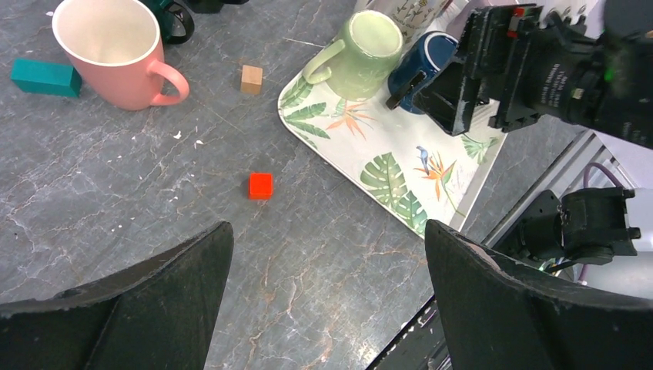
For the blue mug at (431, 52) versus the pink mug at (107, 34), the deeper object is the blue mug.
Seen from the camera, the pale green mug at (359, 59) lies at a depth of 40.3 centimeters.
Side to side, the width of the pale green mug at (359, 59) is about 11.5 centimeters.
